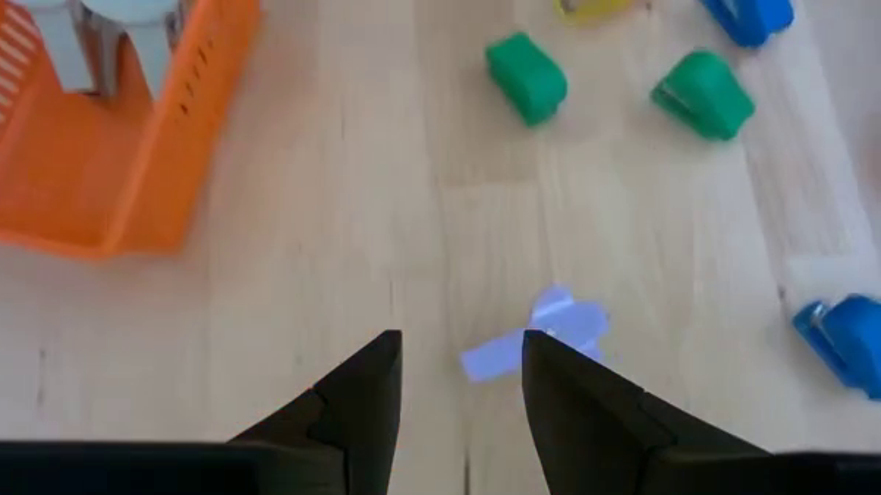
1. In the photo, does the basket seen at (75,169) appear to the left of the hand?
Yes.
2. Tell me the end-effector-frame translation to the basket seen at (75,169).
6.3 inches left, 1.0 inches up, 4.4 inches forward.
